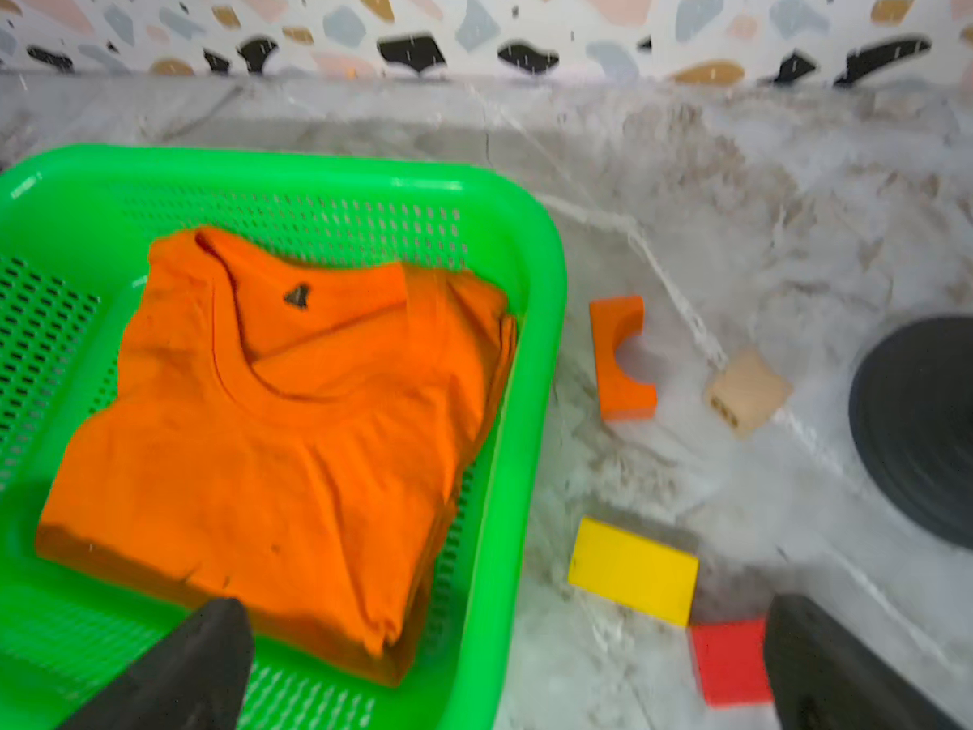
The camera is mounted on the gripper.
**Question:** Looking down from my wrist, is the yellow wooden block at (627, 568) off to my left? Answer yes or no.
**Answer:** No.

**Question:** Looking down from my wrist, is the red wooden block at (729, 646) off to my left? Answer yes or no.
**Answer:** No.

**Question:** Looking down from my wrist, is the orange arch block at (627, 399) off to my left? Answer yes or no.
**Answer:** No.

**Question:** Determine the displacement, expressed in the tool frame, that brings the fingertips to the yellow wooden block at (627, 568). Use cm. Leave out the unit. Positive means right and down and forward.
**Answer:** (5.6, 13.6, 12.5)

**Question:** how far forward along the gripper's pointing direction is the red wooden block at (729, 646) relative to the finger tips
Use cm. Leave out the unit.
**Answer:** 8.9

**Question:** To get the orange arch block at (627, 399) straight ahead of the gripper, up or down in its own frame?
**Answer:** down

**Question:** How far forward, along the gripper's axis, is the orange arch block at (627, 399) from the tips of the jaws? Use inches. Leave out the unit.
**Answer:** 6.9

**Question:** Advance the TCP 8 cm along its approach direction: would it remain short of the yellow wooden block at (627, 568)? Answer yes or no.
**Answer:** Yes.

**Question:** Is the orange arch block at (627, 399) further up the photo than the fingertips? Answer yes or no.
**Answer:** Yes.

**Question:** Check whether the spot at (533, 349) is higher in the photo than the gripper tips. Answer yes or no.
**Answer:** Yes.

